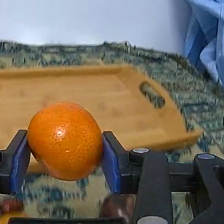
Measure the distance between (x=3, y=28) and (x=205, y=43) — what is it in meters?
0.679

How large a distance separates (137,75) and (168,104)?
11.8cm

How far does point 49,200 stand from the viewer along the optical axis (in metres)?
0.366

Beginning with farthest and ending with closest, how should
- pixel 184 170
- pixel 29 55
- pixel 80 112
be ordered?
pixel 29 55
pixel 80 112
pixel 184 170

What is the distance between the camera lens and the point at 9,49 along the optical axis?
70.2 cm

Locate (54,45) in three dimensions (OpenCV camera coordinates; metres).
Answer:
(-0.162, -0.189, 0.822)

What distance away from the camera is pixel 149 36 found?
1.004 m

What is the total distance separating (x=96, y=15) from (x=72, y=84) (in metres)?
0.389

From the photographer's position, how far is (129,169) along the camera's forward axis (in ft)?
0.365

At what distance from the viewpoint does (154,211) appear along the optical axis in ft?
0.240

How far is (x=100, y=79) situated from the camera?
63.2 cm

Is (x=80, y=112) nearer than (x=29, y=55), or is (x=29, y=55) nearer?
(x=80, y=112)

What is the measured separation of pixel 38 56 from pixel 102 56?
0.572 feet

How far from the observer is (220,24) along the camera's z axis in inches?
33.09

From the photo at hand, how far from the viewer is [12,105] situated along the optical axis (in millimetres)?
492

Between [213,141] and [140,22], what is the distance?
566mm

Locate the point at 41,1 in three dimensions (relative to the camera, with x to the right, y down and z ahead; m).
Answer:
(-0.202, -0.322, 0.811)

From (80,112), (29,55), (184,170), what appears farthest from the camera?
(29,55)

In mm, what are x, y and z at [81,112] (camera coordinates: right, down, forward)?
(-15, 0, 145)

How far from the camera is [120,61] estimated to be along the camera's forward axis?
77.5cm

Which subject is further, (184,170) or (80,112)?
(80,112)

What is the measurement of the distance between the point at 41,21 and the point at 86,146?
0.788 meters
